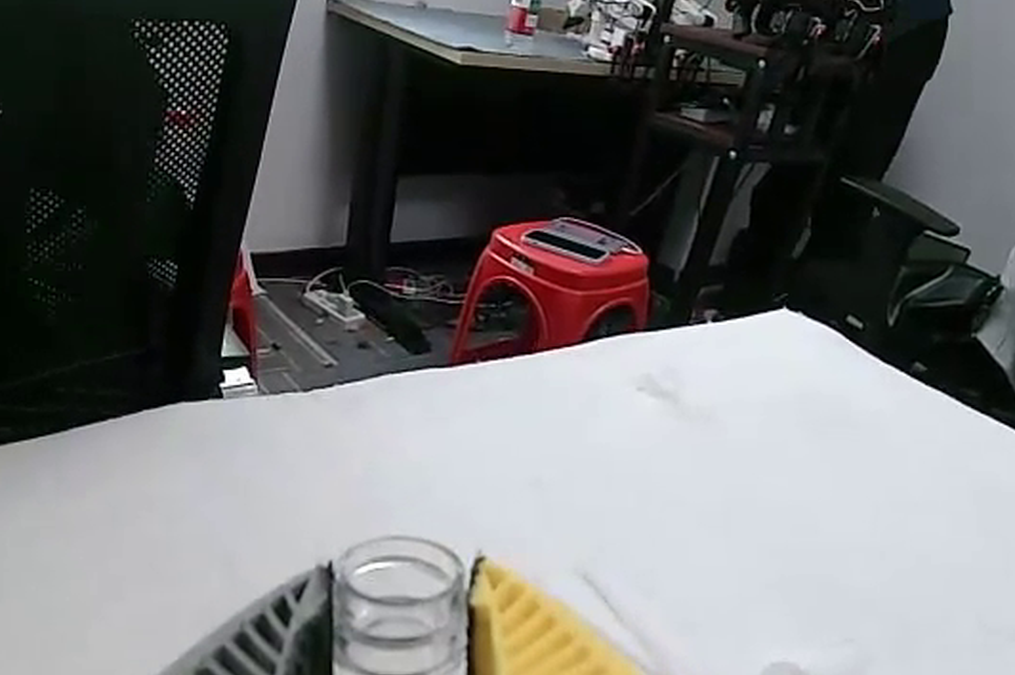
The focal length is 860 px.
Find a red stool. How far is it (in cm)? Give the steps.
Position in the image: (580, 296)
Opposite edges: (467, 297), (646, 271)
Apparent span = sqrt((646 - 467)**2 + (297 - 271)**2) = 181 px
Physical span ~ 32.2 cm
Distance = focal length * physical span / apparent span = 860 * 32.2 / 181 = 153.0 cm
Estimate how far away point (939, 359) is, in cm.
150.5
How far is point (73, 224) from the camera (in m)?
0.437
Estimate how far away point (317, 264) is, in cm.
214.2
